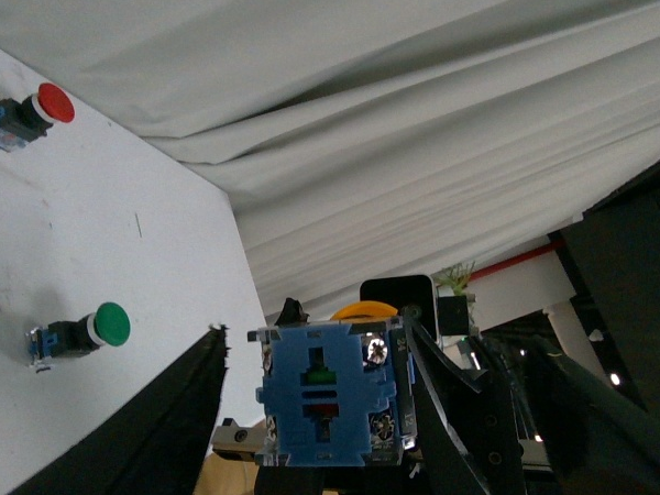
Sweeping a ruler's edge top-to-bottom across the picture, which object does it meet first, the red button seen at (55, 101) or the green button seen at (111, 318)?
The red button.

If you slide a card upward over the picture from the bottom, which of the red button seen at (55, 101) or the green button seen at (111, 318) disappears sooner?
The green button.

